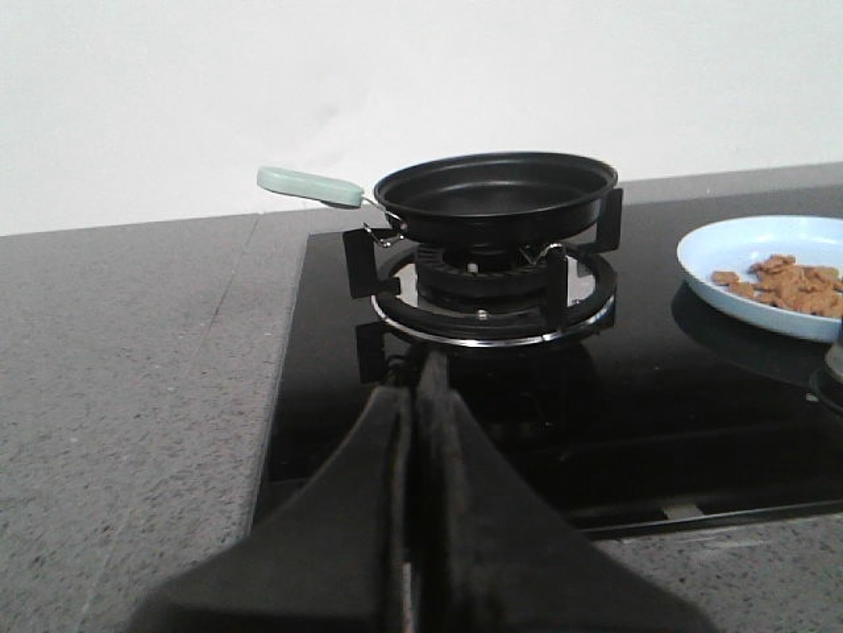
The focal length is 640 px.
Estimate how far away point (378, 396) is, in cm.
11.8
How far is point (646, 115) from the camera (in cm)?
71.7
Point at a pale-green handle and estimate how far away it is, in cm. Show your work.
Pixel: (335, 191)
Edge pixels: (257, 176), (361, 198)
Size in pixels = √((361 - 257)² + (198 - 176)²) = 106 px
Physical size ≈ 6.2 cm
Distance from the camera = focal length · physical size / size in pixels = 640 · 6.2 / 106 = 37.4 cm
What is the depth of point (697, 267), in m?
0.472
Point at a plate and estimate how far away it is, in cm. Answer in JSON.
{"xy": [730, 244], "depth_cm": 50.6}
